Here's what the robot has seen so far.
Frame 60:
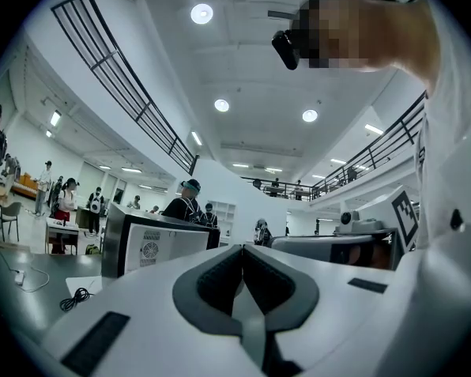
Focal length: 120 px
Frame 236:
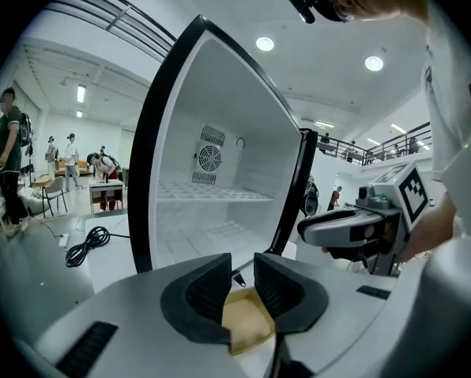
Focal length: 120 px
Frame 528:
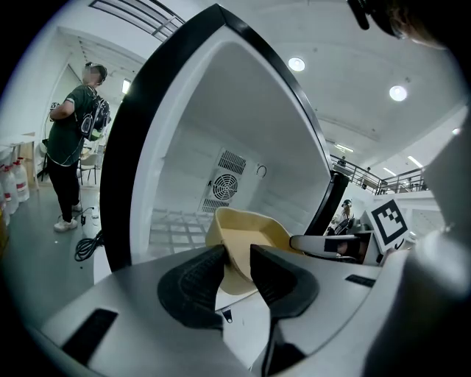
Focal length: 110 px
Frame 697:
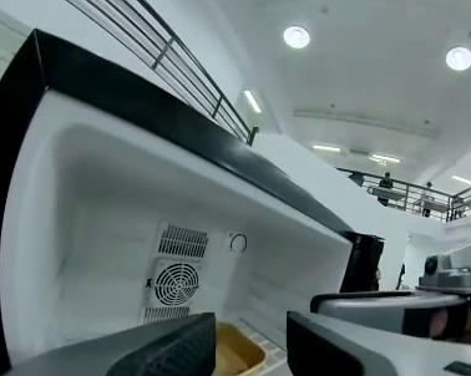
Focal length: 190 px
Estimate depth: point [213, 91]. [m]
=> 3.69 meters.
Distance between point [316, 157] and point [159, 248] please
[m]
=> Roughly 4.47 meters in a straight line.
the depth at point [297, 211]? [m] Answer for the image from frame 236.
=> Roughly 0.38 meters from the viewpoint.
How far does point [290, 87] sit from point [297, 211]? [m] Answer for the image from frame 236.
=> The distance is about 5.71 meters.
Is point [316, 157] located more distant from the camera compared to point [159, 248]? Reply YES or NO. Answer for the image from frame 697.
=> YES
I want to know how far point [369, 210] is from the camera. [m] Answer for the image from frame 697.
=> I'd estimate 3.37 meters.
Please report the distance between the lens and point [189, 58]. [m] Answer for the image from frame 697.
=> 3.00 meters.
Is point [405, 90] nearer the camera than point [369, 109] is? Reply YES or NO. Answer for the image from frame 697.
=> YES
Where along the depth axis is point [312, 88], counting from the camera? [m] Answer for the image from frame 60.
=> I'd estimate 2.55 meters.
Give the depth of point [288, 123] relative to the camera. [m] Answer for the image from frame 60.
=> About 4.01 meters.
